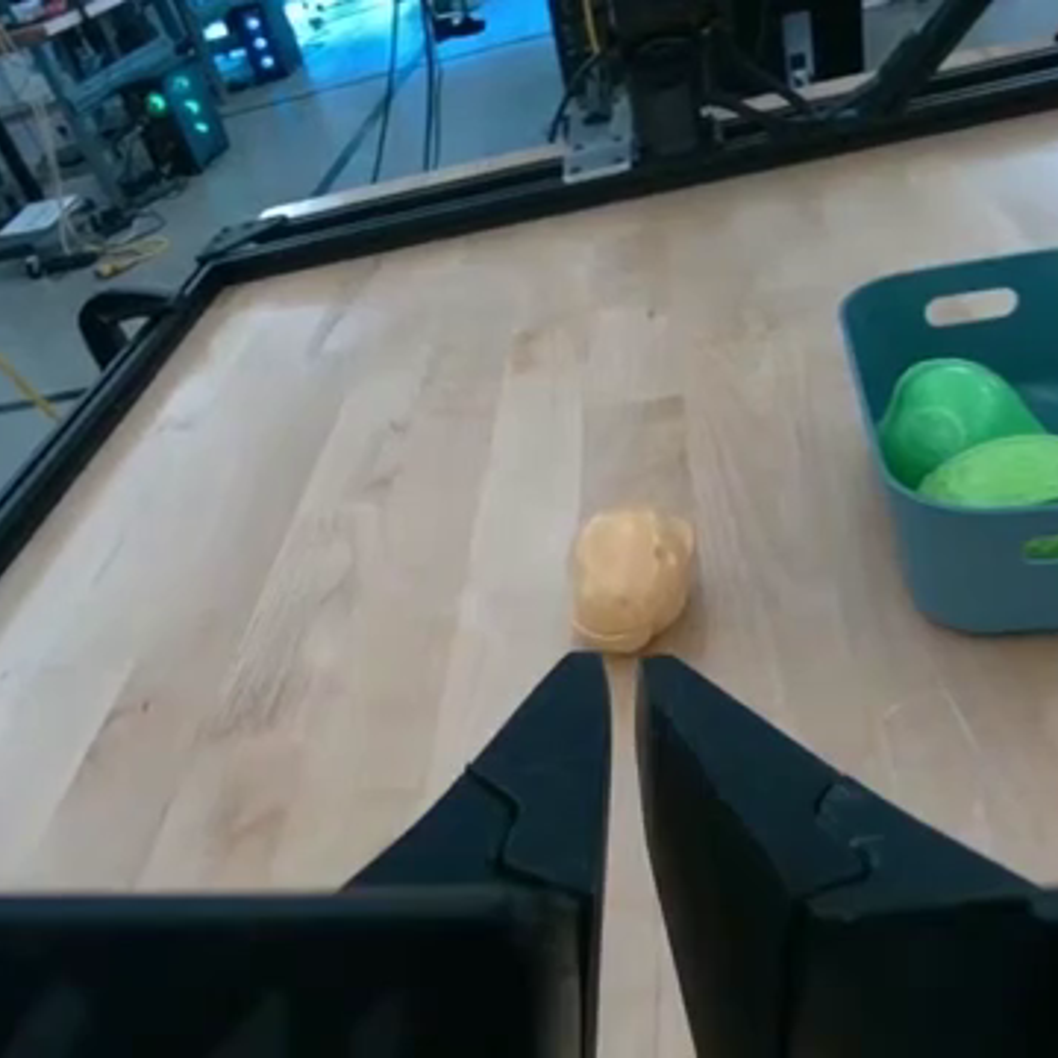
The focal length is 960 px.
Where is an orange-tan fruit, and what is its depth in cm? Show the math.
Location: (627, 574)
Edges: (633, 506), (633, 653)
Apparent size = 653 - 506 = 147 px
True size ≈ 5.2 cm
Depth = focal length * true size / apparent size = 960 * 5.2 / 147 = 34.0 cm
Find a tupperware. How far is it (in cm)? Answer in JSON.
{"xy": [1038, 442], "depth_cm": 29.7}
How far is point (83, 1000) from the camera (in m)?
0.036
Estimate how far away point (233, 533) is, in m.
0.460
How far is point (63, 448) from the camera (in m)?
0.556
